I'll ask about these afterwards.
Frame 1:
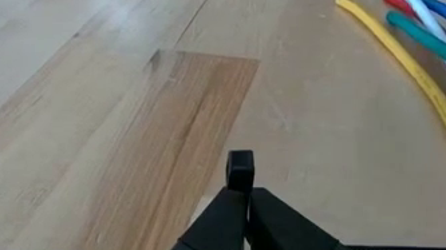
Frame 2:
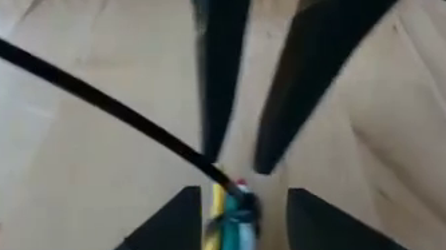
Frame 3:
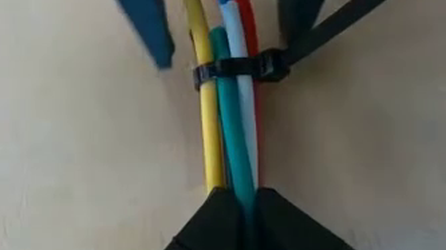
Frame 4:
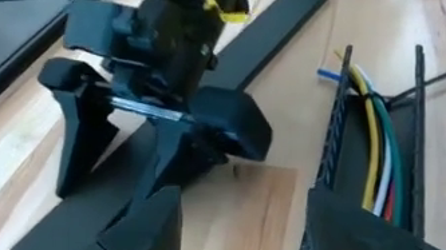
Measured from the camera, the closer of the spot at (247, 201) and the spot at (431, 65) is the spot at (247, 201).
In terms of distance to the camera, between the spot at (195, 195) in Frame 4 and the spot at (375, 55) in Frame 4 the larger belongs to the spot at (375, 55) in Frame 4.
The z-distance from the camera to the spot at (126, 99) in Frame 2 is 21.0 cm.
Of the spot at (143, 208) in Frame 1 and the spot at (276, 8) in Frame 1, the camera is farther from the spot at (276, 8) in Frame 1.
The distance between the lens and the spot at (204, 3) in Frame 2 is 10.9 cm.
